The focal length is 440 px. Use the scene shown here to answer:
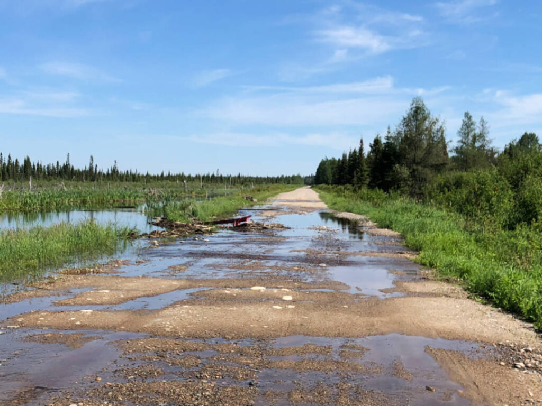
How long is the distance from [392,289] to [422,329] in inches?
113

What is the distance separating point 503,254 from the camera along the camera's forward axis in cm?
1355

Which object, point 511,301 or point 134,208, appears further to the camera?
point 134,208

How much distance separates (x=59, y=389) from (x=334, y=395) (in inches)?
117

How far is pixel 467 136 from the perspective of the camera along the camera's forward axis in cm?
6231

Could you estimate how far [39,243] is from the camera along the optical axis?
1352 centimetres

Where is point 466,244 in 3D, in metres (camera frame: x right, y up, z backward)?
(6.69, -1.42, -14.90)

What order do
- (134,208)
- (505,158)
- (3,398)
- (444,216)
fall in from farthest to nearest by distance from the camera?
1. (134,208)
2. (505,158)
3. (444,216)
4. (3,398)

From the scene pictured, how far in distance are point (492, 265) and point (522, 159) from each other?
17.2 m

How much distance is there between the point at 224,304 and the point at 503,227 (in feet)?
52.6

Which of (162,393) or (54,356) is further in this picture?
(54,356)

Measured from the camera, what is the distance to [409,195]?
1700 inches

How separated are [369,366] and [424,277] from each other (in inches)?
255

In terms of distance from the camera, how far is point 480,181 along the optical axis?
2195 cm

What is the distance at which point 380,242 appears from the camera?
1855 cm

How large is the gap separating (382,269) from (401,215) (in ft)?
42.7

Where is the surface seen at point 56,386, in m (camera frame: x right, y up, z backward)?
(-2.34, -2.01, -4.77)

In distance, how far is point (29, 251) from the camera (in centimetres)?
1263

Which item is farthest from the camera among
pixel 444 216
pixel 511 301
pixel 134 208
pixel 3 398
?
pixel 134 208

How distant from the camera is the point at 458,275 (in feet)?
36.9

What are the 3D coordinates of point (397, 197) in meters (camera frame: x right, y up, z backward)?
(10.30, 0.41, -35.38)

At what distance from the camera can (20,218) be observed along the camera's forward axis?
28.5 m

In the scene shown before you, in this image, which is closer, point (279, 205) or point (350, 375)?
point (350, 375)
